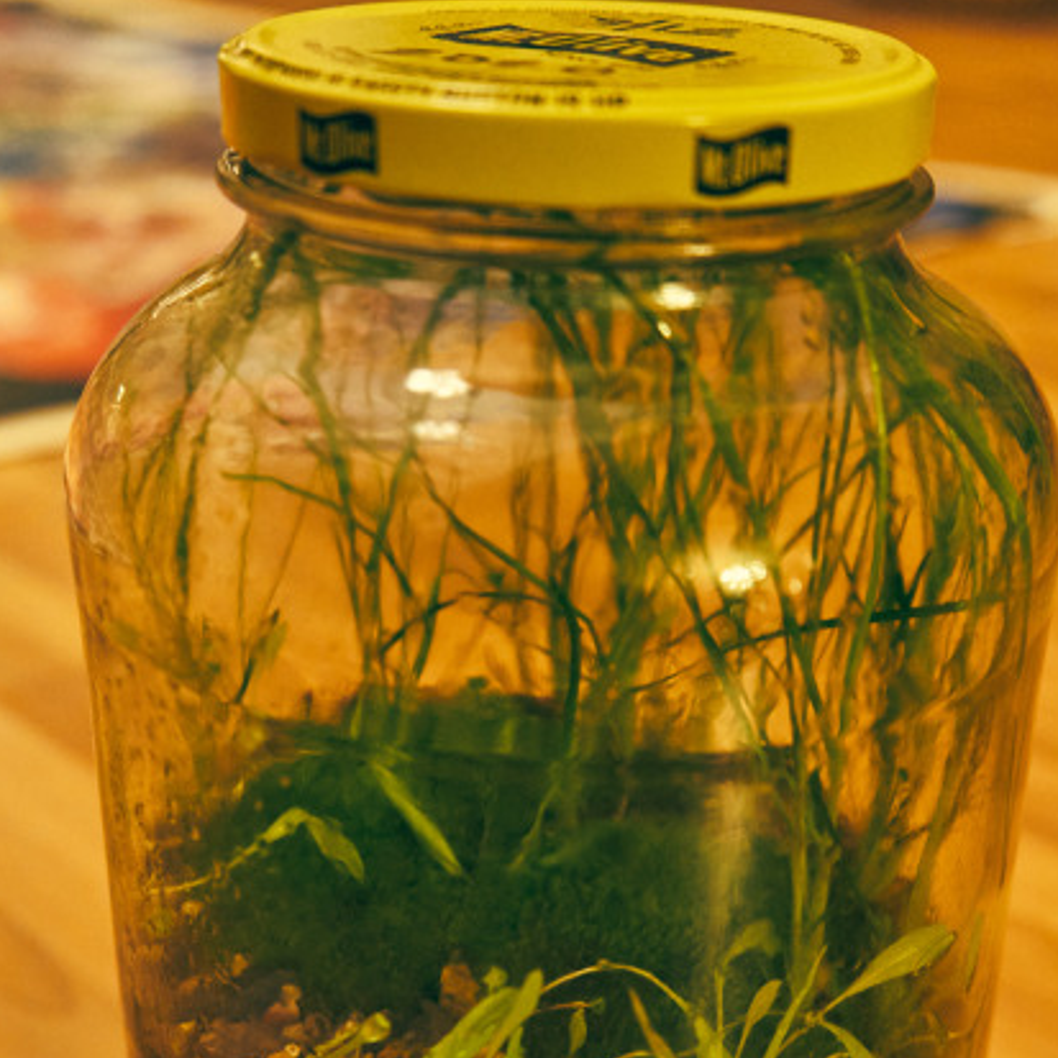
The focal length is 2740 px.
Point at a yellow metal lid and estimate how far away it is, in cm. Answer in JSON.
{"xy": [580, 101], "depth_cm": 39.9}
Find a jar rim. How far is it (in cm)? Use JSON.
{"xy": [567, 224], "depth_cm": 41.1}
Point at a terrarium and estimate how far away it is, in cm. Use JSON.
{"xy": [557, 782], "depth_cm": 46.2}
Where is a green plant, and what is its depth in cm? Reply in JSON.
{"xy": [733, 1054], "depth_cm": 46.6}
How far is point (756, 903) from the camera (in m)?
0.466
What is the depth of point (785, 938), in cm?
46.8
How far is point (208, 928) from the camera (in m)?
0.488
